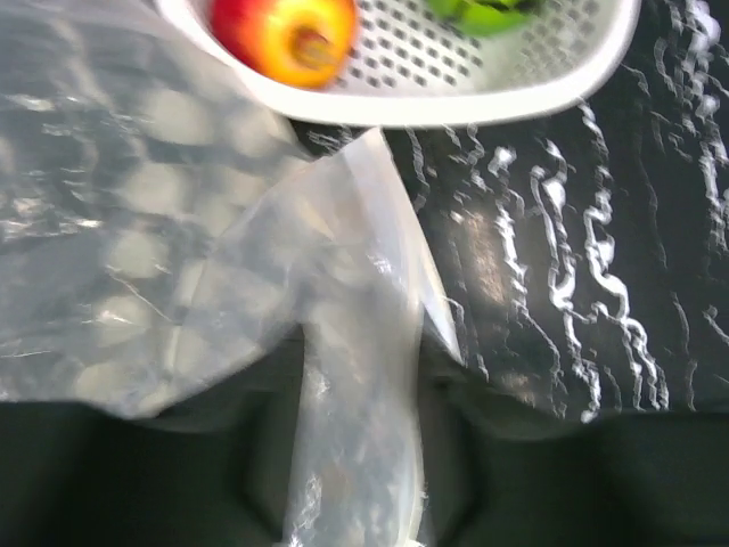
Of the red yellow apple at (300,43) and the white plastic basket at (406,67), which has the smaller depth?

red yellow apple

